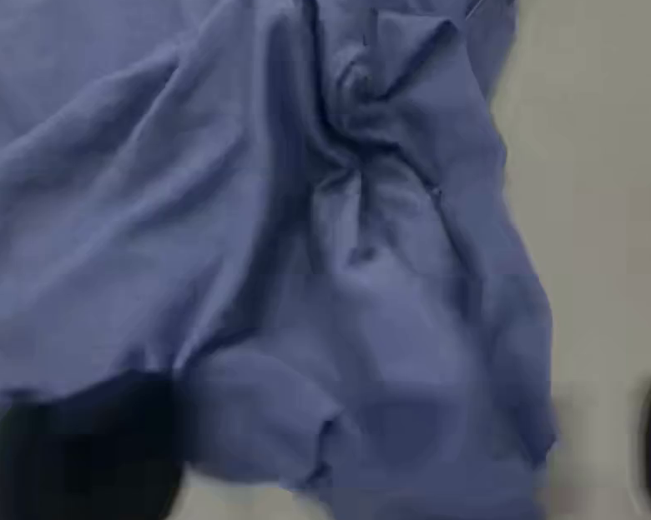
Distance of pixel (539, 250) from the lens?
131mm.
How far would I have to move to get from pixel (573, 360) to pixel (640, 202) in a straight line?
53mm.
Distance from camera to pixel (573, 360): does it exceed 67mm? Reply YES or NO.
YES.
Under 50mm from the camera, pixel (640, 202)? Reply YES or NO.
NO.
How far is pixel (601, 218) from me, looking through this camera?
126mm.
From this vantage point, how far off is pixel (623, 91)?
131mm.
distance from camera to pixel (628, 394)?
116mm.
